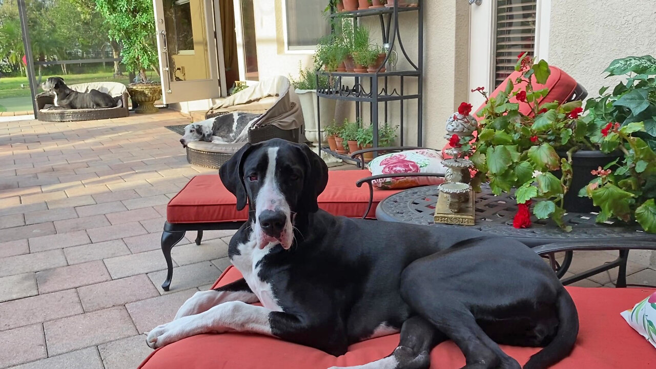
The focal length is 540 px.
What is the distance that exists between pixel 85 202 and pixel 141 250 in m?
1.66

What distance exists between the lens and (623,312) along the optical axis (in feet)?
5.52

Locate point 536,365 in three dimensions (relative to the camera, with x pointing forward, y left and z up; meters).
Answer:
(1.42, -0.55, -0.48)

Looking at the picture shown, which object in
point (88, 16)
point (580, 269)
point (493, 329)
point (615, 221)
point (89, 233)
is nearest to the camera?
point (493, 329)

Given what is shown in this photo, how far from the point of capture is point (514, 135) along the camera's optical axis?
2234 mm

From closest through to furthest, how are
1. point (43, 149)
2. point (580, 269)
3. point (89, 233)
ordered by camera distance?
point (580, 269) < point (89, 233) < point (43, 149)

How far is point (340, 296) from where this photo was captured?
1.77 m

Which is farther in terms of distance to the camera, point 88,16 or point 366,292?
point 88,16

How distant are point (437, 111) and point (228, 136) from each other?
294cm

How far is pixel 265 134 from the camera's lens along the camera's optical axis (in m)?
6.30

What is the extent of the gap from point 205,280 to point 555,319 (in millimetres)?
2187

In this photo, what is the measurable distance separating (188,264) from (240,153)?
185cm

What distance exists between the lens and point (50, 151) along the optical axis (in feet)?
25.1

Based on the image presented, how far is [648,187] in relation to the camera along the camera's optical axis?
2.07 metres

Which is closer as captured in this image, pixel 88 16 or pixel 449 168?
pixel 449 168

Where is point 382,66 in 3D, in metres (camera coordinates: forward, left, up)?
(5.23, -0.53, 1.15)

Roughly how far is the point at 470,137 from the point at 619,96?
70 centimetres

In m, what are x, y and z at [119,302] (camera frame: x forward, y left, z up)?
(2.96, 1.14, -0.65)

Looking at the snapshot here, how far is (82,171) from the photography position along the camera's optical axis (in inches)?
251

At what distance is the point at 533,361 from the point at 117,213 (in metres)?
4.01

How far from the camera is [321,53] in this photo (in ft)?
20.3

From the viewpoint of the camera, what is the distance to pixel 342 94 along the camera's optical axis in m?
5.83
